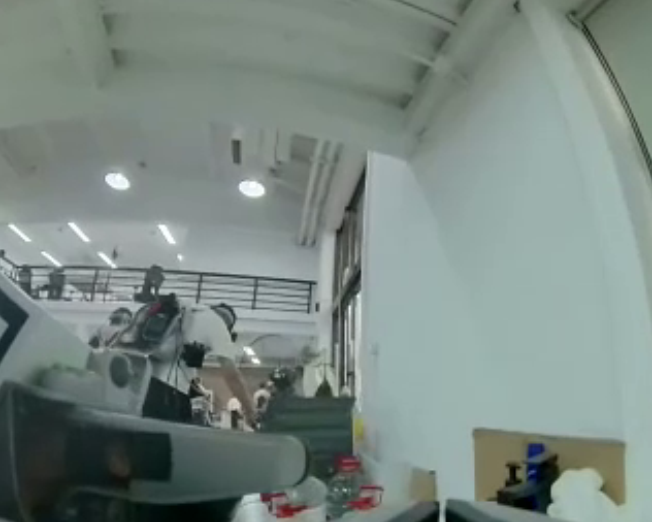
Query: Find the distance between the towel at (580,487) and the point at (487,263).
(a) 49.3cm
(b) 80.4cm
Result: b
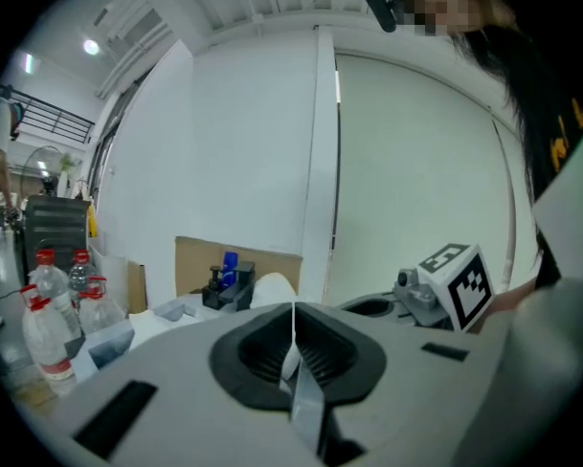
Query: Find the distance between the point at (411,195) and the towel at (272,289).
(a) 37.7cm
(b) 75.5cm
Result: b
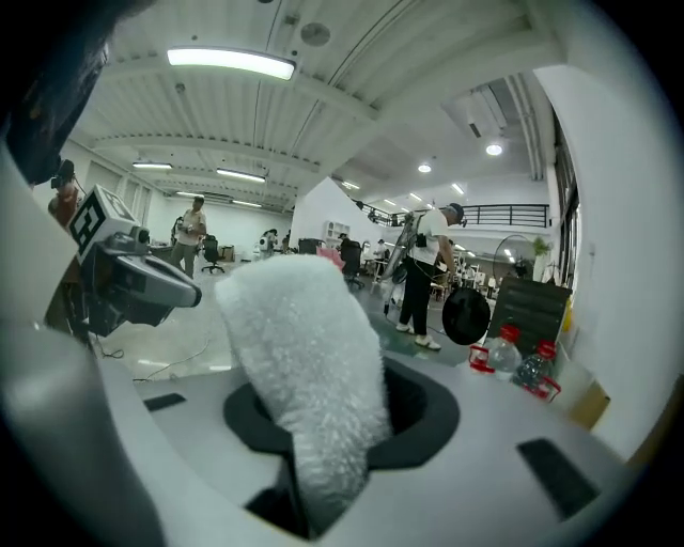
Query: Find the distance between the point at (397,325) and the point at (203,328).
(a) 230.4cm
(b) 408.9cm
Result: a
